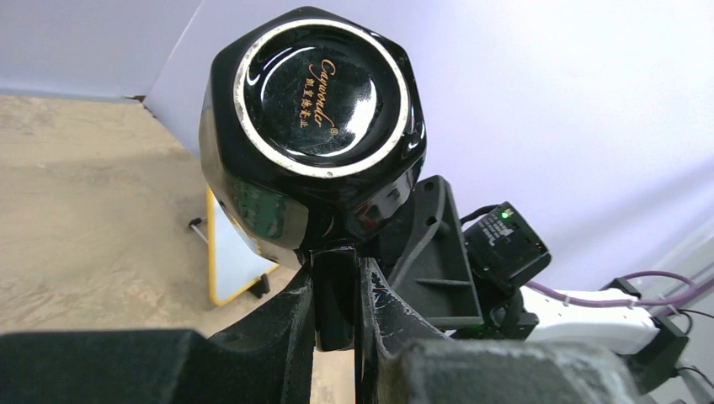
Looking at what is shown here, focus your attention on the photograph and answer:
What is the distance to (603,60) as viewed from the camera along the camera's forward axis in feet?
2.074

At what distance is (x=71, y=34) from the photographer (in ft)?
1.887

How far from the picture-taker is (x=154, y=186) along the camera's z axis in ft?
1.968

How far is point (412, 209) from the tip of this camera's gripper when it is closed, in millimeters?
110

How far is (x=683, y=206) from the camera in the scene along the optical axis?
0.663 m

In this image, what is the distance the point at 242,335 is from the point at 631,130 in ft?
2.586

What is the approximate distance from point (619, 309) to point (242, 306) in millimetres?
492

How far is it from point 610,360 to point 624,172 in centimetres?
79.3

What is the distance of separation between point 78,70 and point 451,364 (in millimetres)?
824

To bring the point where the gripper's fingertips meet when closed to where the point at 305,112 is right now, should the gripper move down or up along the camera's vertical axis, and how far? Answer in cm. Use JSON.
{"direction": "up", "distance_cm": 4.9}

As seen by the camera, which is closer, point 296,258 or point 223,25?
point 296,258

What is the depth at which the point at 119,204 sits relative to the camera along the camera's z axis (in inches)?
20.43

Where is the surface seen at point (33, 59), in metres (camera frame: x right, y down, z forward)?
(-0.511, -0.227, 0.557)

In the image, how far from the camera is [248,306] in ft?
1.804

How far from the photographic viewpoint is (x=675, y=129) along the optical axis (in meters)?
0.637

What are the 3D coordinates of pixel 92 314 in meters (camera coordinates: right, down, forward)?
(-0.290, 0.117, 0.384)

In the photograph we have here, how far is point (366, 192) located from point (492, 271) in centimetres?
24.7

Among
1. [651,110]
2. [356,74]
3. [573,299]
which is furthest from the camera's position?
[651,110]

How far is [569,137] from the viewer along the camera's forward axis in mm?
671

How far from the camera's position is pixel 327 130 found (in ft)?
0.306

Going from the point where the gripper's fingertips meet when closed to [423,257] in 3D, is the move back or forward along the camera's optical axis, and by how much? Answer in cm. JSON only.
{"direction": "forward", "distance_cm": 6.6}

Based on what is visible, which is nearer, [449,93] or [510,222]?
[510,222]

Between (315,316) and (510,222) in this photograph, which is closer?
(315,316)

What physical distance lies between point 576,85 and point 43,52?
891mm

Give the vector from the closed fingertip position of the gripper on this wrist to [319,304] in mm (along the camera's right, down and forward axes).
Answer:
(-6, 7, -30)

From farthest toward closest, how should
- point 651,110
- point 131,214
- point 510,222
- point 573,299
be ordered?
point 651,110
point 131,214
point 573,299
point 510,222

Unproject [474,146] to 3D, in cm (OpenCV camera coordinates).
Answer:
(21.7, -11.5, 69.9)
